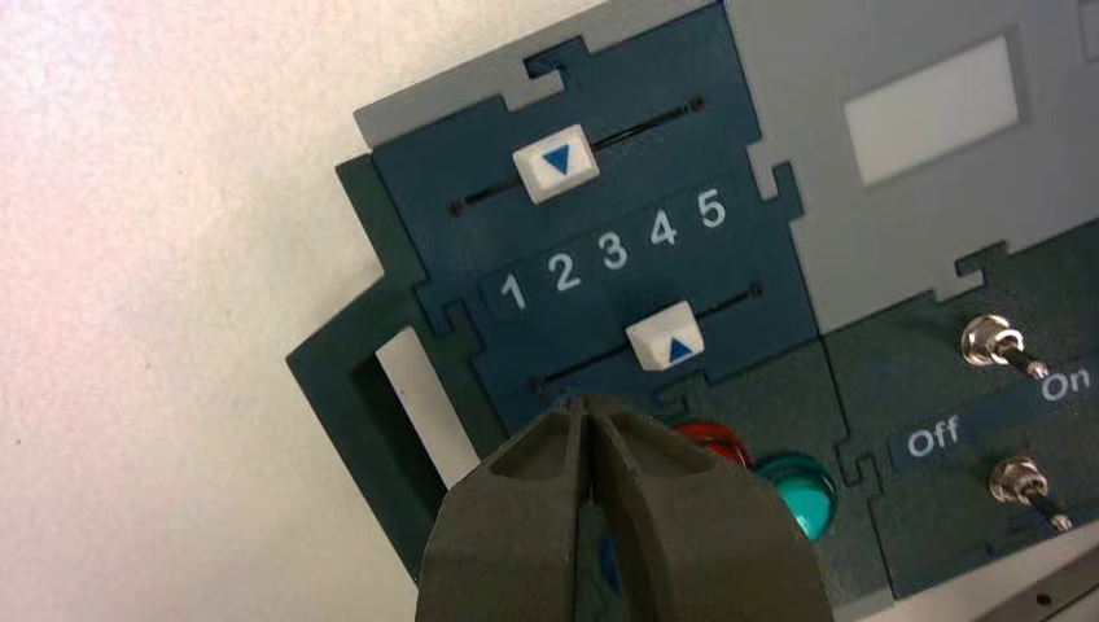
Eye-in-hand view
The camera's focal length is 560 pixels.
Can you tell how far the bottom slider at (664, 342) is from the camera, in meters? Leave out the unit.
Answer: 0.152
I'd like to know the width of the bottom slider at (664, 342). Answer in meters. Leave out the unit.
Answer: 0.018
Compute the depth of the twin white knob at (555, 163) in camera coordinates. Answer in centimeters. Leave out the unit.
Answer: 13.6
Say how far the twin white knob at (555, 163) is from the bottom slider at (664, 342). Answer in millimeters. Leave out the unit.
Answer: 56
